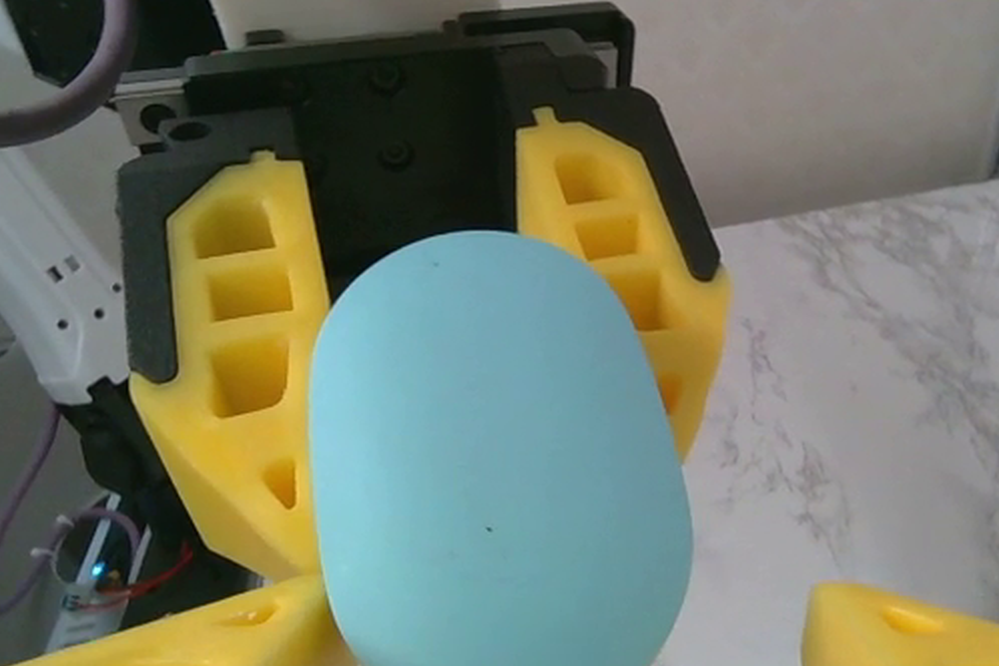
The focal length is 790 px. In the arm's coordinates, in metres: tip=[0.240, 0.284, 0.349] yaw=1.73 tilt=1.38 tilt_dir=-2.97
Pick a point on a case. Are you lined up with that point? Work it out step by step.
Case: at (498, 508)
Spot straight below the gripper: (581, 613)
Error right in the image ≈ -0.006 m
Error up in the image ≈ 0.000 m
Image right, in the arm's axes = (cos(yaw), sin(yaw)) = (cos(1.73), sin(1.73)) = (-0.159, 0.987)
Image up, in the arm's axes = (-sin(yaw), cos(yaw)) = (-0.987, -0.159)
Move = error right * image right + error up * image up = -0.006 * (-0.159, 0.987) + 0.000 * (-0.987, -0.159) = (0.001, -0.006) m
New position = tip + move = (0.240, 0.284) + (0.001, -0.006) = (0.241, 0.278) m
Distance to move = sqrt(0.001^2 + (-0.006)^2) = 0.006 m
Lined up (within 0.02 m)? 0.006 < 0.02, so yes
